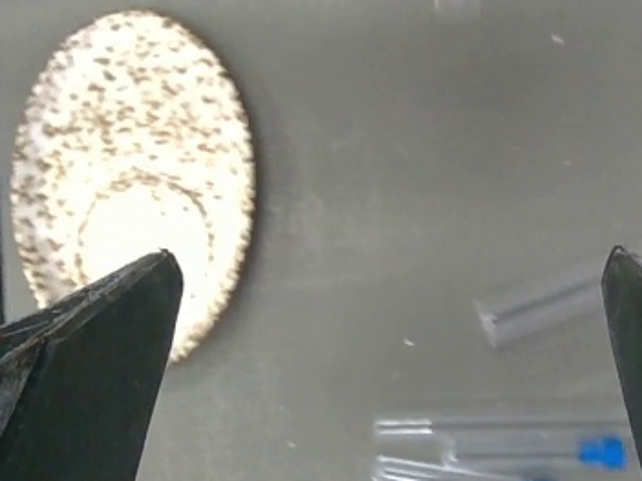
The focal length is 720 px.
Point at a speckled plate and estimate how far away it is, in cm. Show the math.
Position in the image: (136, 154)
Opposite edges: (20, 127), (252, 223)
Size in the image = sqrt((252 - 20)^2 + (223 - 127)^2) = 251 px
Actual size ≈ 12.2 cm
Depth = focal length * actual size / size in the image = 720 * 12.2 / 251 = 35.0 cm
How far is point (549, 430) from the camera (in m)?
0.343
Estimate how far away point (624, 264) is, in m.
0.141
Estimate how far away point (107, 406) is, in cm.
11.2
